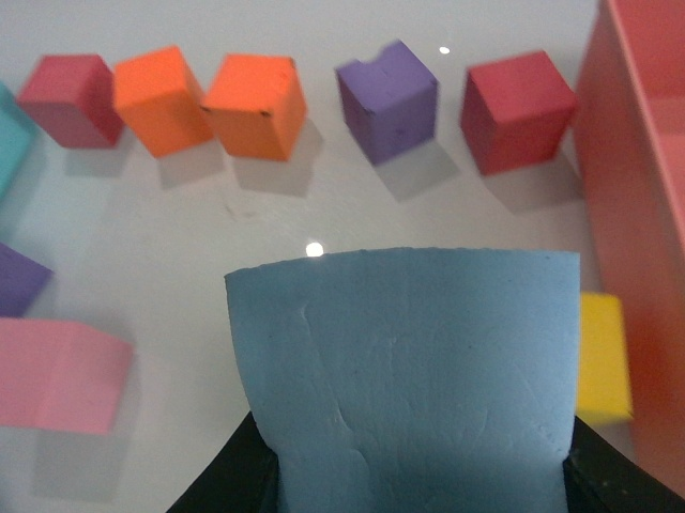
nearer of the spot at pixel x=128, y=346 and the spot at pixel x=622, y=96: the spot at pixel x=622, y=96
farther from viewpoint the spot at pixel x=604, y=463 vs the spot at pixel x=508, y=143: the spot at pixel x=508, y=143
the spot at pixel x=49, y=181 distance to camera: 41.0 cm
